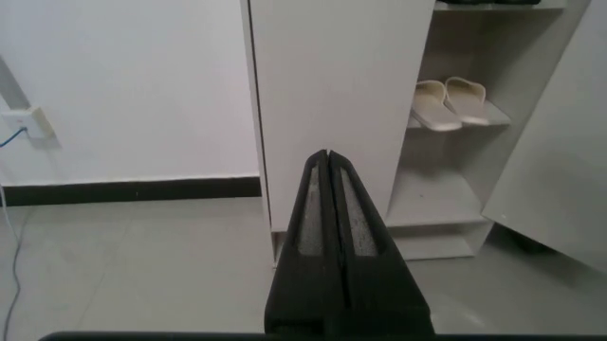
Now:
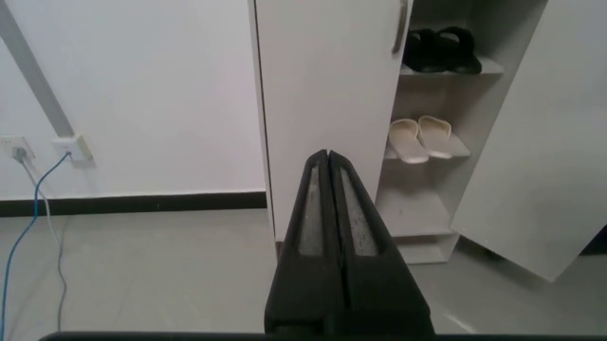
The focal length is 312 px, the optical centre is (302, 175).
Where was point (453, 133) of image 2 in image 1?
[487, 98]
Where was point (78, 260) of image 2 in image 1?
[38, 257]
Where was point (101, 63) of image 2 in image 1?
[54, 13]
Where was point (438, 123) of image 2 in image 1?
[468, 87]
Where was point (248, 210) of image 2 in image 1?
[241, 199]
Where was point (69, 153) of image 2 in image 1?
[25, 129]
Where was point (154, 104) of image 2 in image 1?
[124, 67]
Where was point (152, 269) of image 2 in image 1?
[125, 267]
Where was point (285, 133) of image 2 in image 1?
[281, 84]
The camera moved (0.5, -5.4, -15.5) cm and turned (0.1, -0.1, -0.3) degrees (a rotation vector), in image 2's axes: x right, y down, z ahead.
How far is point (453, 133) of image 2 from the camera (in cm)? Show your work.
Same point in image 1: (487, 98)
Lens distortion: small
Corrected for the turn = (487, 98) rotated by (-0.1, 0.1, 0.3) degrees = (488, 99)
Parallax in x = 488 - 453 = 35 px
Pixels from centre = 488 - 302 = 186 px
Depth = (focal length * move right - pixels from centre * move ahead) / parallax = (312 * 0.5 - 186 * (-15.5)) / 35 = (156 - (-2883)) / 35 = 3039 / 35 = 86.8 cm
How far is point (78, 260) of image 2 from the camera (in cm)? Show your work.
Same point in image 1: (38, 257)
Lens distortion: small
Corrected for the turn = (38, 257) rotated by (-0.1, 0.1, 0.3) degrees = (38, 256)
Parallax in x = 38 - 78 = -40 px
Pixels from centre = 38 - 302 = -264 px
Depth = (focal length * move right - pixels from centre * move ahead) / parallax = (312 * 0.5 - (-264) * (-15.5)) / (-40) = (156 - 4092) / (-40) = -3936 / (-40) = 98.4 cm
